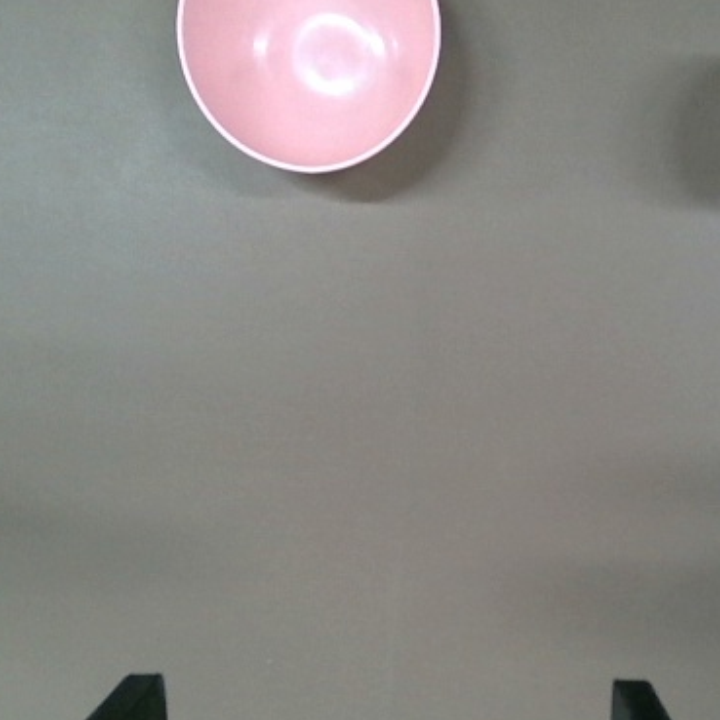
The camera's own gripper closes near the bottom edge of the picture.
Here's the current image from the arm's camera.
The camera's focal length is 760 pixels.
<question>Should the hand be moved left or right to match up with the bowl at [309, 47]?</question>
<answer>Left.</answer>
<question>how far ahead along the gripper direction is the bowl at [309, 47]
In centimetres, please.</question>
<answer>Approx. 29.3 cm.</answer>
<question>What up/down adjustment of the end effector, in its own frame, centers it on the bowl at [309, 47] in centimetres?</question>
<answer>23.9 cm up.</answer>
